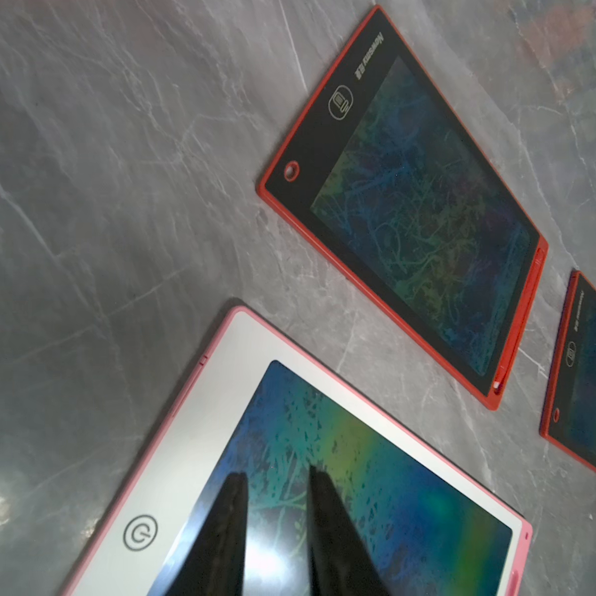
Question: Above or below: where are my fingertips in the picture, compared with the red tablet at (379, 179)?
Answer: below

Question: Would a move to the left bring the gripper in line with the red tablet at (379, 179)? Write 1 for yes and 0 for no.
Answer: 0

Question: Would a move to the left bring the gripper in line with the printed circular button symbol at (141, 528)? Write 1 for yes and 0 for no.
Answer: 1

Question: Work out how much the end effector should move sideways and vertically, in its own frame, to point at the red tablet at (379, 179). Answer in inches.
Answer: 2.1 in to the right, 2.3 in up

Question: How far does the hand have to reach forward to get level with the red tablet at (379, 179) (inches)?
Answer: 5.8 in

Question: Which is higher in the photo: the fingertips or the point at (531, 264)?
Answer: the point at (531, 264)

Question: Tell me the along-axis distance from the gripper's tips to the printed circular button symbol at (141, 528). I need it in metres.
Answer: 0.019 m

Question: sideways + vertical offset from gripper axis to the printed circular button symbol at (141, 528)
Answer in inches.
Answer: 2.4 in to the left, 2.0 in down

